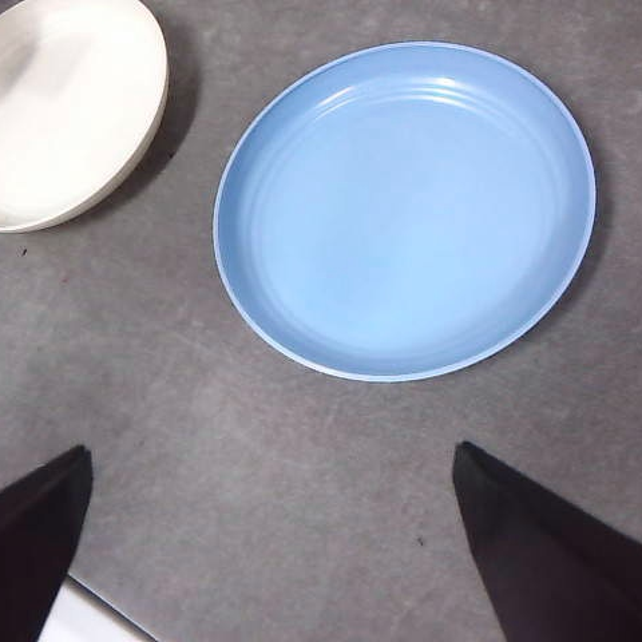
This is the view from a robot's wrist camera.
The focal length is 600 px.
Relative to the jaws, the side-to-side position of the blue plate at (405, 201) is 8cm right.
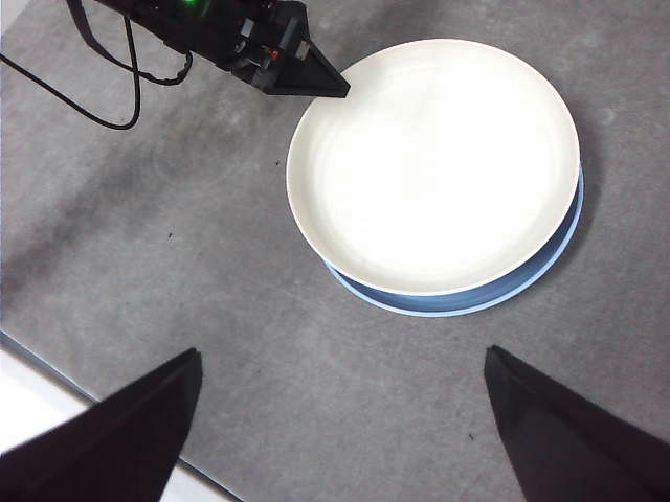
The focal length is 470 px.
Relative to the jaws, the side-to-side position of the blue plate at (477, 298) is 9cm right.
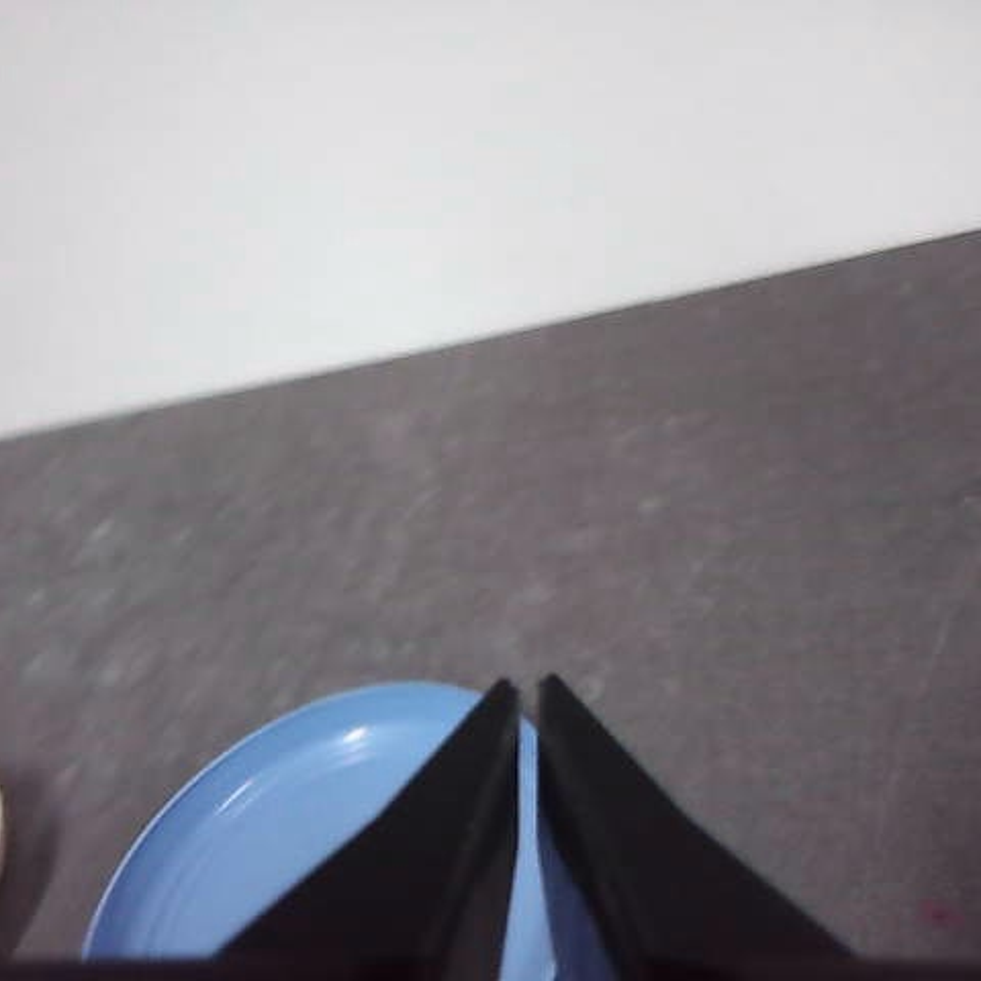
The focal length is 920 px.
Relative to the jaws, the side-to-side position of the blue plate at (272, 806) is 11cm left.
